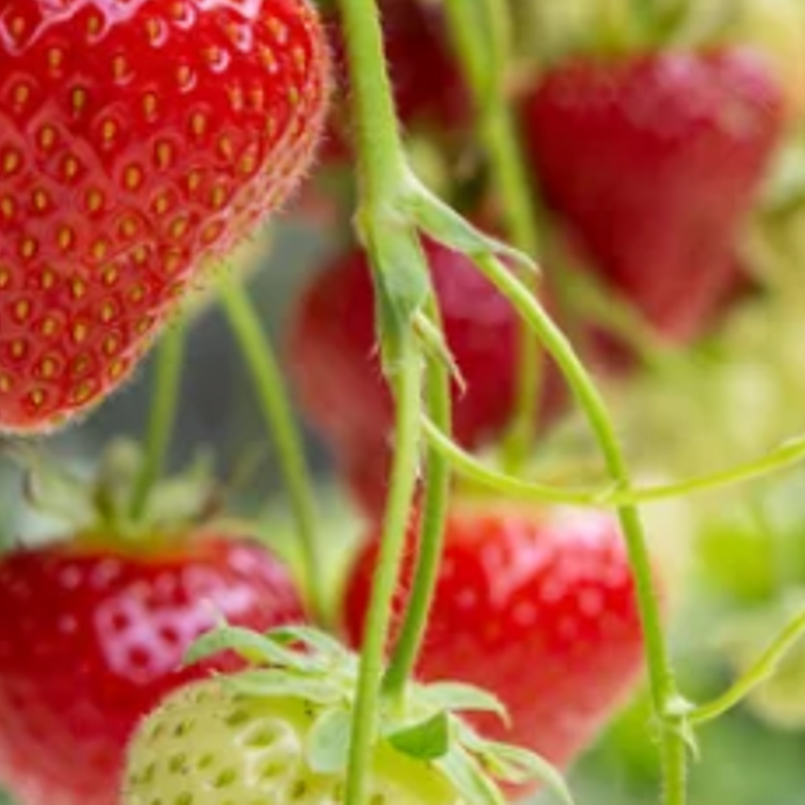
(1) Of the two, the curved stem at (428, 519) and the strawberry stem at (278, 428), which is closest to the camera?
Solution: curved stem
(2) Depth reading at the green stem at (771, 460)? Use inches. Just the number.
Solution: 11.3
